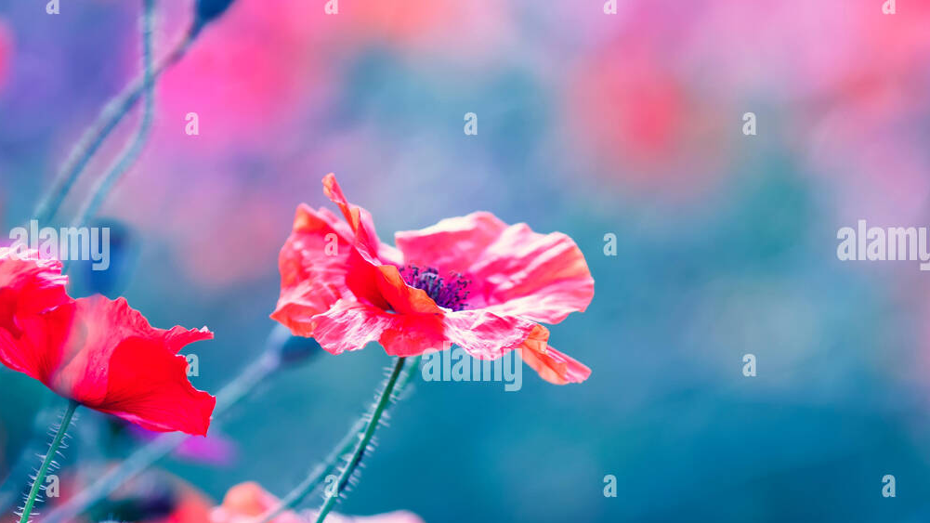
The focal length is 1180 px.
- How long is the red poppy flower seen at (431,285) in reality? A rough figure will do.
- roughly 7 cm
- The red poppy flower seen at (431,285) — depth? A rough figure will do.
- roughly 29 cm
